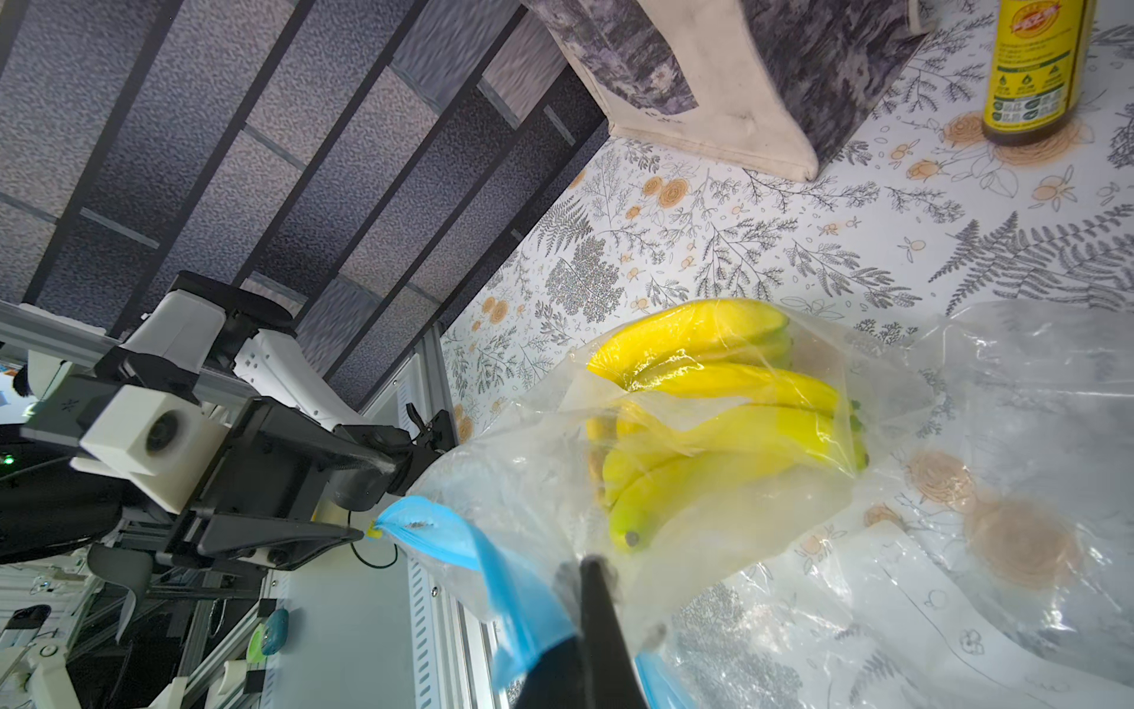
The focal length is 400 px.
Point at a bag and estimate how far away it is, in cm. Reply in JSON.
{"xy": [746, 82], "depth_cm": 33.4}
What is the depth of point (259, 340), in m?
0.484
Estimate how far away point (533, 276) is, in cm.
60.1
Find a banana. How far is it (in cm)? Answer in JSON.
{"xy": [726, 328], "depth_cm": 26.0}
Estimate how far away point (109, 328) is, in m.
0.566
